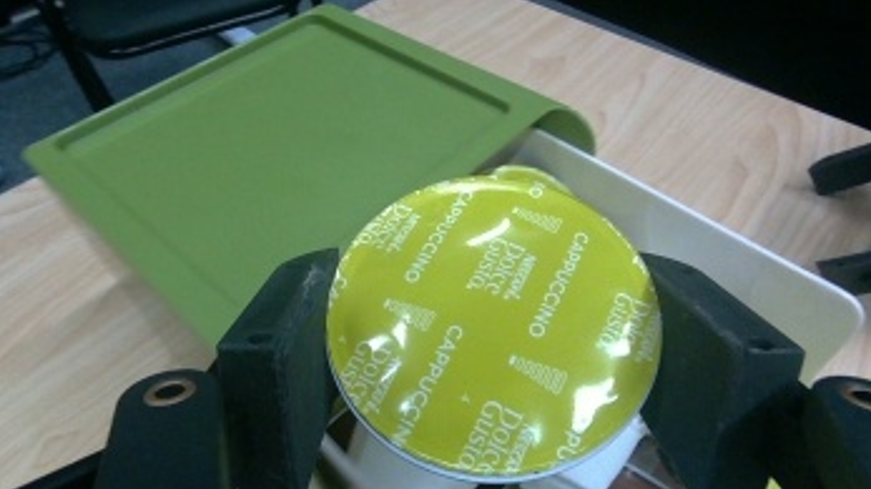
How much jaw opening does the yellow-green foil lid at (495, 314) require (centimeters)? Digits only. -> 4.7
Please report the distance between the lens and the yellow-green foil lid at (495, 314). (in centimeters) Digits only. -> 7.5
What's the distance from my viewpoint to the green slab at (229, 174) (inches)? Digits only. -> 6.9
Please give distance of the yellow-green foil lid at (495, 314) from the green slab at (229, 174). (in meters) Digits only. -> 0.130
